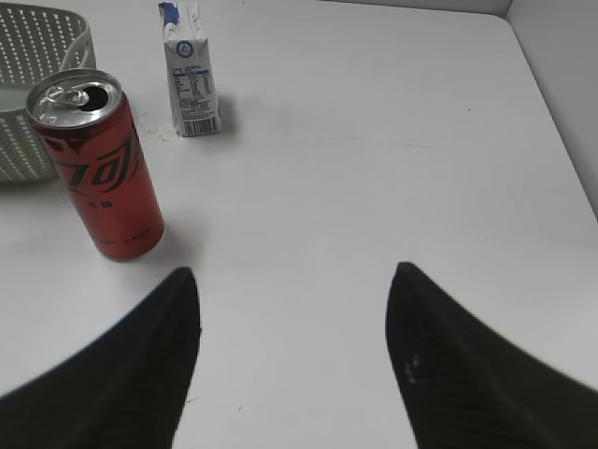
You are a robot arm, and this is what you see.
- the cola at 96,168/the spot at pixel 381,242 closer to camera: the cola at 96,168
